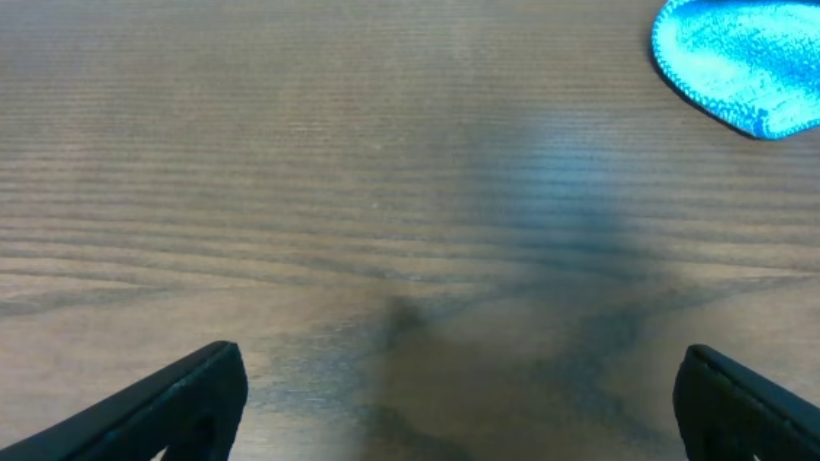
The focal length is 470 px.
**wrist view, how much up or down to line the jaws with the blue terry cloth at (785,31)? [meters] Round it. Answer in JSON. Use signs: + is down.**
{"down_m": -0.05}

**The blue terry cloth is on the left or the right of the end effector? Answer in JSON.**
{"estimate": "right"}

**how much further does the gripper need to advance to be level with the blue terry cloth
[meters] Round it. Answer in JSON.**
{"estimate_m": 0.15}

